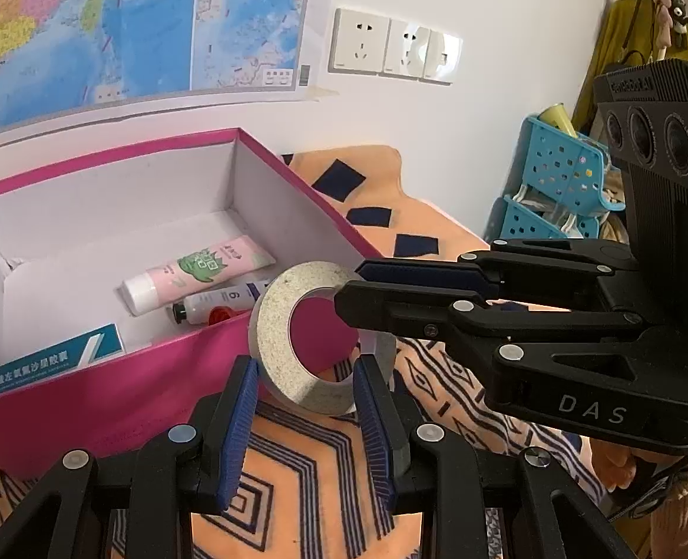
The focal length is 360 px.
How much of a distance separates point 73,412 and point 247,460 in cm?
11.9

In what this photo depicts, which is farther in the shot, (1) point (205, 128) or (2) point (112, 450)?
(1) point (205, 128)

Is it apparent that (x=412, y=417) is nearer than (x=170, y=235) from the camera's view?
Yes

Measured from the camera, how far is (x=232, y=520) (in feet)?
0.593

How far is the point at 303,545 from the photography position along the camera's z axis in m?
0.178

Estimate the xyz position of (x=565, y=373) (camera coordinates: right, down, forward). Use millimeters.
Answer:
(56, 23, 76)

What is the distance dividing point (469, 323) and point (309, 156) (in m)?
0.392

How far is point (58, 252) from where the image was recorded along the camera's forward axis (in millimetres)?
292

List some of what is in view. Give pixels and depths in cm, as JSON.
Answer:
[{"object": "grey tape roll", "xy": [305, 338], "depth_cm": 23.1}]

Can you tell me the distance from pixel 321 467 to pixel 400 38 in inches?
20.02

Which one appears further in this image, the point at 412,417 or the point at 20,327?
the point at 20,327

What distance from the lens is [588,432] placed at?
7.6 centimetres

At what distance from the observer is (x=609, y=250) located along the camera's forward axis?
0.139 metres

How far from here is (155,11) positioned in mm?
244

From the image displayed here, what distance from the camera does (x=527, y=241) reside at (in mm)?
158

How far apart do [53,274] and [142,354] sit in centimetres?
23.6

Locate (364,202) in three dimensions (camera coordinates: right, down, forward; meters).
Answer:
(0.030, -0.110, 0.510)

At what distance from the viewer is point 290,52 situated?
0.361 meters
